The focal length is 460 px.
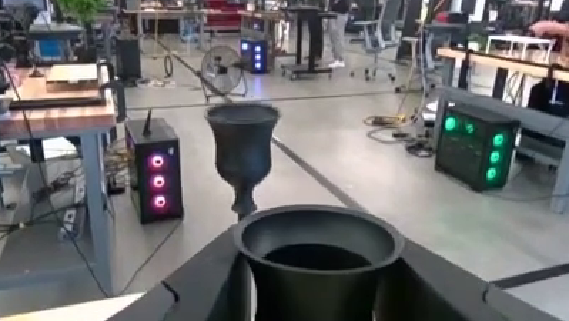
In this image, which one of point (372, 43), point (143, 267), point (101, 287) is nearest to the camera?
point (101, 287)

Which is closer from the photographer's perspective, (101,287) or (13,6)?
(101,287)

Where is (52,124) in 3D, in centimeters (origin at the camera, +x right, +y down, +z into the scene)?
(-76.9, -11.8, 150.1)

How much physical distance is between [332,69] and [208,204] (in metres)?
4.155

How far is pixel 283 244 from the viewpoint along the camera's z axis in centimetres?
10.7

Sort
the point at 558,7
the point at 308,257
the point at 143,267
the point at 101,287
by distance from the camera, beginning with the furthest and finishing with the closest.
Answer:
the point at 558,7 → the point at 143,267 → the point at 101,287 → the point at 308,257

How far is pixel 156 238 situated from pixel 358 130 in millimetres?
2390

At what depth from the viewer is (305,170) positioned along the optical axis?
3337mm

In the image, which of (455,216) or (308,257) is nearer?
(308,257)

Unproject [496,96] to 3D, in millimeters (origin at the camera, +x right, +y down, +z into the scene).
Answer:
(1496, -452, 3301)

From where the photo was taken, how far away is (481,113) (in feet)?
10.168

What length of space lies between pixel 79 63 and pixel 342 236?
266.9 cm

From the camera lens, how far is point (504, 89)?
126.93 inches

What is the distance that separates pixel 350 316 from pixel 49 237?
7.055ft

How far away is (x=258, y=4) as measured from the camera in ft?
19.588

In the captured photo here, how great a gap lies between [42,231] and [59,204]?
23.6 cm

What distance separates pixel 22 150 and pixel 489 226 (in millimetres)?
2900

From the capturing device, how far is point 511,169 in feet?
11.215

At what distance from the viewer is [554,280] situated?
2.150 metres

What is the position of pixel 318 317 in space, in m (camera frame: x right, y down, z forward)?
(0.006, 0.029, 0.087)

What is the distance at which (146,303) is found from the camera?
0.067 meters

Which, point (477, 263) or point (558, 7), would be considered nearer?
point (477, 263)

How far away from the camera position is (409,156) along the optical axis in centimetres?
368.3
